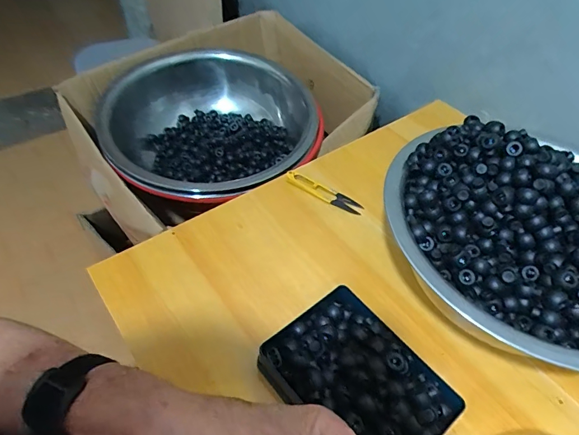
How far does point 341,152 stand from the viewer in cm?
58.7

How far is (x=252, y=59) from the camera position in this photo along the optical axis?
71.3 centimetres

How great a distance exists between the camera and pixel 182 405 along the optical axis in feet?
0.721

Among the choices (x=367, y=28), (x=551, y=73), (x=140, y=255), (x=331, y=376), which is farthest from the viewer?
(x=367, y=28)

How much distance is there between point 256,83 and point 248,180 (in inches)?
10.99

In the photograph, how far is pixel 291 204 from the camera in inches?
18.80

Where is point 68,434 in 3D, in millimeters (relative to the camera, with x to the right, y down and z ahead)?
(-134, 131, 242)

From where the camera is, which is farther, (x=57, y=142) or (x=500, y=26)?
(x=57, y=142)

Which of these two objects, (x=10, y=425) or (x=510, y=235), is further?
(x=510, y=235)

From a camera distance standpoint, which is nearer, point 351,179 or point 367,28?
point 351,179

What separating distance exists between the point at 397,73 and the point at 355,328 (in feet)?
1.789

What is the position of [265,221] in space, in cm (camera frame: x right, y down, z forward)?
(-2.9, 0.5, 46.9)

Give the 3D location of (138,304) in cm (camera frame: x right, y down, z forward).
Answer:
(-14.9, 8.5, 39.3)

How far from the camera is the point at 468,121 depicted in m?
0.459

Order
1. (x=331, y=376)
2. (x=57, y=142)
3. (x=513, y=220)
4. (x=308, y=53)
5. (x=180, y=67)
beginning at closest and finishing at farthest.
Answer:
(x=331, y=376)
(x=513, y=220)
(x=180, y=67)
(x=308, y=53)
(x=57, y=142)

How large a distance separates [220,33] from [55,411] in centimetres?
71.6

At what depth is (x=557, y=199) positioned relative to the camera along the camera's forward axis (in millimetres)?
356

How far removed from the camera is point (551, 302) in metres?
0.329

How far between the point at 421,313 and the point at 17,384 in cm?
34.4

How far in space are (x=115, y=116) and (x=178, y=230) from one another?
0.336 meters

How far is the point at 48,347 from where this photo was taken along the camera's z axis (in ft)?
0.910

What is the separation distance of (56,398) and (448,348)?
12.91 inches

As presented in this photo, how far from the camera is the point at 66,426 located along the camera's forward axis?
240 mm
